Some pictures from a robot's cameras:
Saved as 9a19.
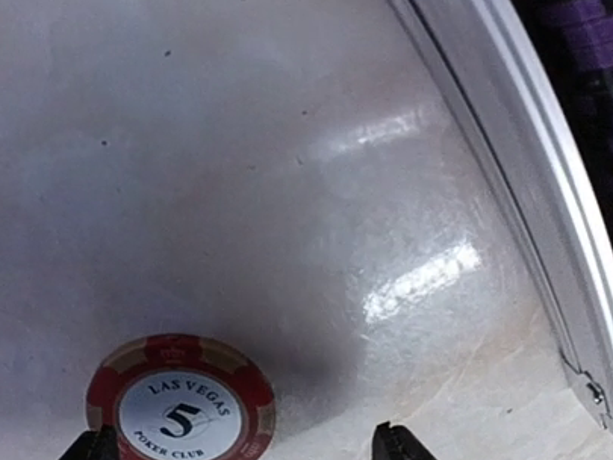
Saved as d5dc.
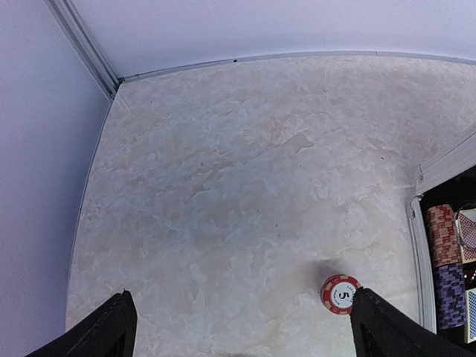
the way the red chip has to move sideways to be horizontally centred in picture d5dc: left.
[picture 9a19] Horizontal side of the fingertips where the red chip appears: left
